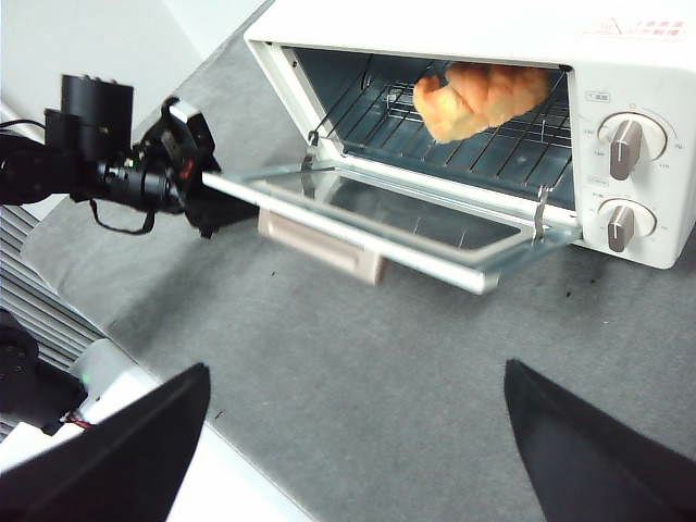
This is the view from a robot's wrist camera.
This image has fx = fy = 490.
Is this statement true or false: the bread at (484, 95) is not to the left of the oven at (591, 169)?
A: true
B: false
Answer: B
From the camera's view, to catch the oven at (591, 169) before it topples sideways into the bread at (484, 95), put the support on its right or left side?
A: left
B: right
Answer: A
